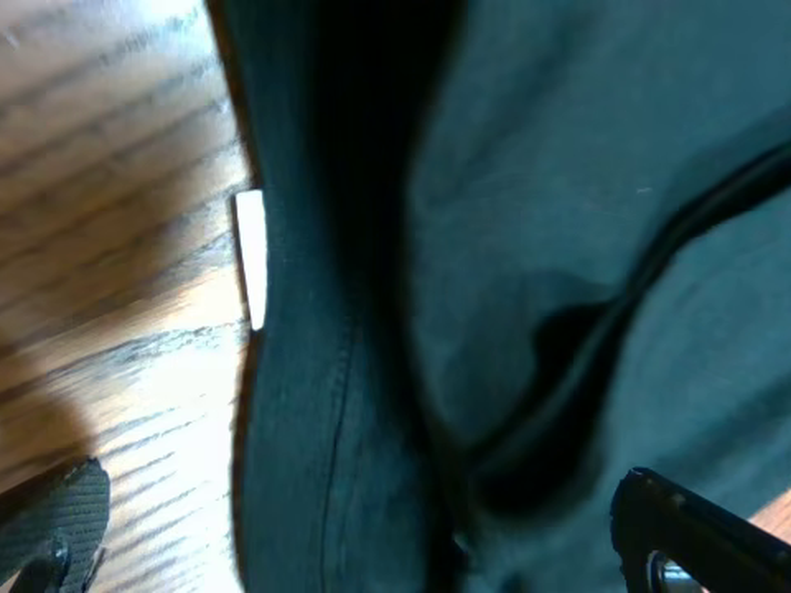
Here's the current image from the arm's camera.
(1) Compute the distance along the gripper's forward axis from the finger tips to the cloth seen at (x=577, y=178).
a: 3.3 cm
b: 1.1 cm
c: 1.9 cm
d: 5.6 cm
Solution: d
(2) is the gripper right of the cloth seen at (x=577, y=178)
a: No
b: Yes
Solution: a
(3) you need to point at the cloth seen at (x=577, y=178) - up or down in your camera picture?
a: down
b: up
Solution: b
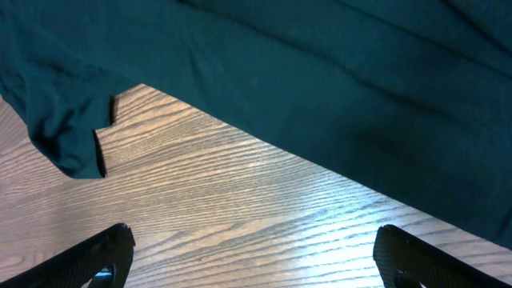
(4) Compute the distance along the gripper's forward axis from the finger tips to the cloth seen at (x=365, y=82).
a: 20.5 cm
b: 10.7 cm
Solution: b
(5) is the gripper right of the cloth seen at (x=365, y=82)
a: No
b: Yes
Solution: a
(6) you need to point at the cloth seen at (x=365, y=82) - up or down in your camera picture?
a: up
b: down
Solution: a
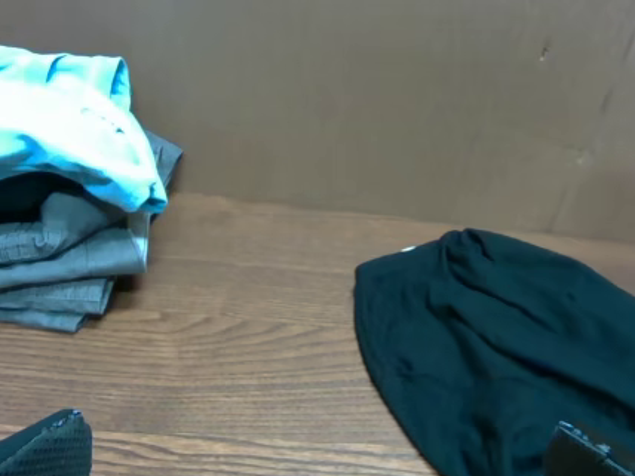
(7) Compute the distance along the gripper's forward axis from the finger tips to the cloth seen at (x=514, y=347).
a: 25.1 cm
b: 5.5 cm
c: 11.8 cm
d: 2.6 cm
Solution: a
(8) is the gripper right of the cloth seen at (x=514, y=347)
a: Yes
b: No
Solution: b
